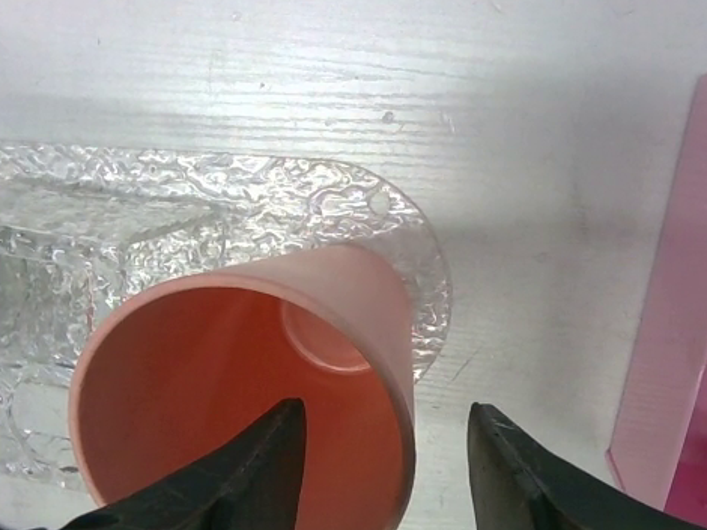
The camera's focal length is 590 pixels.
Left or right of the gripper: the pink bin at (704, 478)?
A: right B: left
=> A
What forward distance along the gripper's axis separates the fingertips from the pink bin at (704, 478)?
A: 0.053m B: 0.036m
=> B
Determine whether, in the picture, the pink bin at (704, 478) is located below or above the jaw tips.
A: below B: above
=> A
